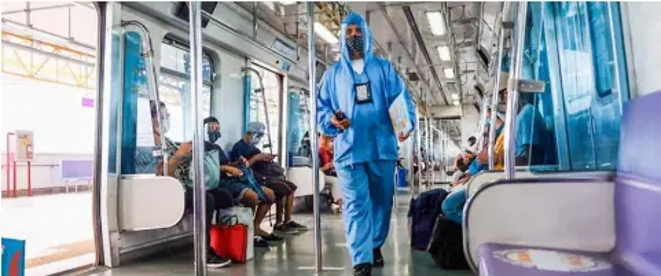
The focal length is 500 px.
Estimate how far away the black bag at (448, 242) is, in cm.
320.5
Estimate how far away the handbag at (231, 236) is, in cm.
364.8
